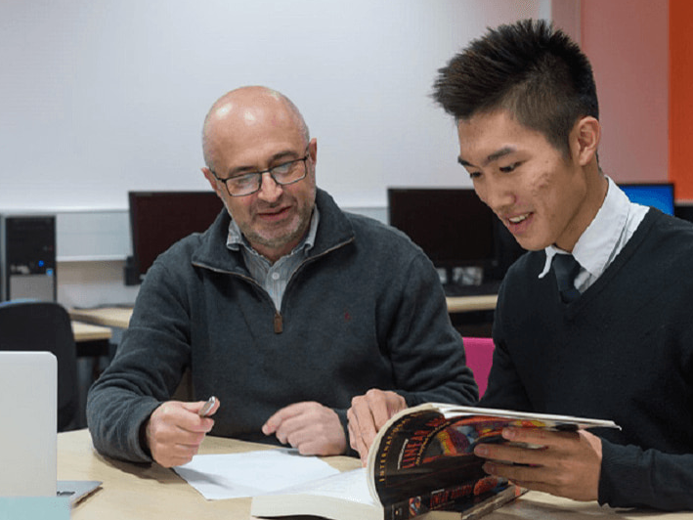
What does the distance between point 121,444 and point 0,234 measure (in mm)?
2518

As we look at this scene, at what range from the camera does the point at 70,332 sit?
346cm

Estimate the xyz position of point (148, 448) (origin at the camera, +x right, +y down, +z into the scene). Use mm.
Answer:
(-300, 285, 1553)

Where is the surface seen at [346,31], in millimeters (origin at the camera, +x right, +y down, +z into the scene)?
(0, -1123, 5024)

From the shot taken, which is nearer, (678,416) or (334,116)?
(678,416)

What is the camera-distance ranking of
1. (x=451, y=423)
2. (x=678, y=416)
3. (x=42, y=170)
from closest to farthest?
(x=451, y=423)
(x=678, y=416)
(x=42, y=170)

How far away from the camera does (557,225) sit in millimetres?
1422

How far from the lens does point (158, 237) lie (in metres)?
4.33

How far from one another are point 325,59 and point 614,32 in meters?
1.79

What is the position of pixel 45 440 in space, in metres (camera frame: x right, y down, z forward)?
(-0.35, 0.21, 1.20)

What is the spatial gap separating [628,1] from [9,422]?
17.0ft

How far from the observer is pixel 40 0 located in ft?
14.0

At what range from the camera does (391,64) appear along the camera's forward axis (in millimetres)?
5152

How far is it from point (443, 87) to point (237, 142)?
0.58 m

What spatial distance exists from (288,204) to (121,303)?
2764mm

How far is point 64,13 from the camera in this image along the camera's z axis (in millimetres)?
4326

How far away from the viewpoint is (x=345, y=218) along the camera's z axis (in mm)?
2026

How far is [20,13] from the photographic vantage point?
13.9 ft

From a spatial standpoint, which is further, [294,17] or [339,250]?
[294,17]

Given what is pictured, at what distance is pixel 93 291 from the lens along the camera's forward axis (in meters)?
4.45

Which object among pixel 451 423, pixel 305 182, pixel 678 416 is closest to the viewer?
pixel 451 423

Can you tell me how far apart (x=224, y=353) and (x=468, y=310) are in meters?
2.63

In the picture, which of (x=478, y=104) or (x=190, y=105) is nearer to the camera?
(x=478, y=104)
